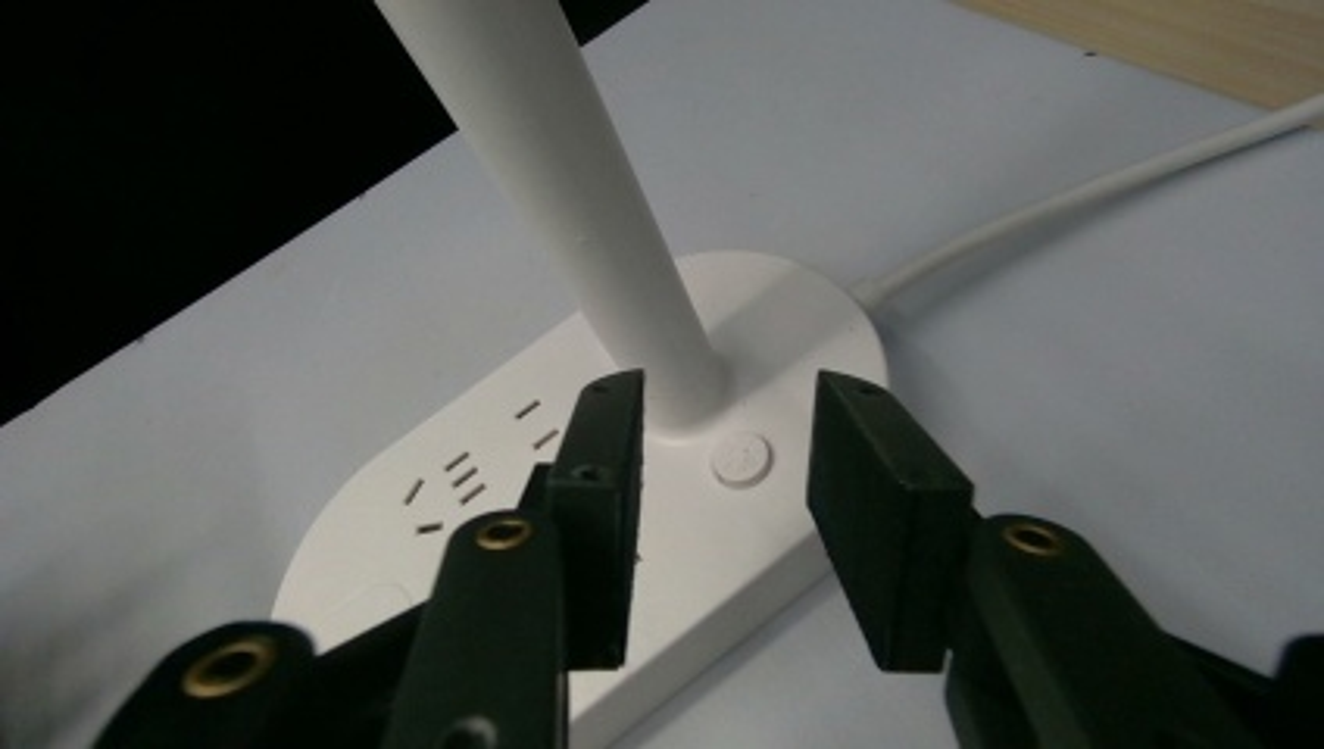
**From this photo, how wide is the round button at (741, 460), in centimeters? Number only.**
1.4

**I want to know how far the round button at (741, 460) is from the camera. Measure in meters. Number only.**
0.160

